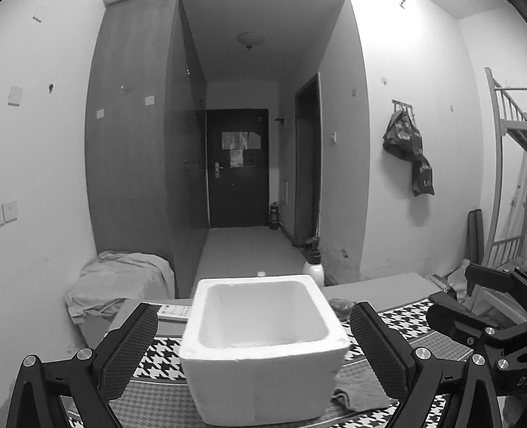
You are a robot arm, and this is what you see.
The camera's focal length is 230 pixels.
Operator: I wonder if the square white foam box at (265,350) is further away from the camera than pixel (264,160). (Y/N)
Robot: N.
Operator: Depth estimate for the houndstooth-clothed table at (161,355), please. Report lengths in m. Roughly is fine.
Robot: 0.3 m.
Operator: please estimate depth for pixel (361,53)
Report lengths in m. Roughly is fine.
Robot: 1.2 m.
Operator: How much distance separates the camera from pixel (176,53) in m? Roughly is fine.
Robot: 1.3 m.
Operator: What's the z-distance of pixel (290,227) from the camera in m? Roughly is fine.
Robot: 3.3 m.
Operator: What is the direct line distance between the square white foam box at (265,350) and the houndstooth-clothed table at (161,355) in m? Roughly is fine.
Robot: 0.3 m.
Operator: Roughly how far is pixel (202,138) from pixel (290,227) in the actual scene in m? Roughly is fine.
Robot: 1.8 m.
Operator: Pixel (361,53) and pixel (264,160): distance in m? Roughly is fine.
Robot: 2.7 m.
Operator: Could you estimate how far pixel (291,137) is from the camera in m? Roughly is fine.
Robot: 3.1 m.
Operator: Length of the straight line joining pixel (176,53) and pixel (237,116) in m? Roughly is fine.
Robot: 2.4 m.
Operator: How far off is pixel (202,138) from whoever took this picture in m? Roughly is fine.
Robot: 3.2 m.
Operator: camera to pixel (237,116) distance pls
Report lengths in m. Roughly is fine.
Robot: 3.6 m.
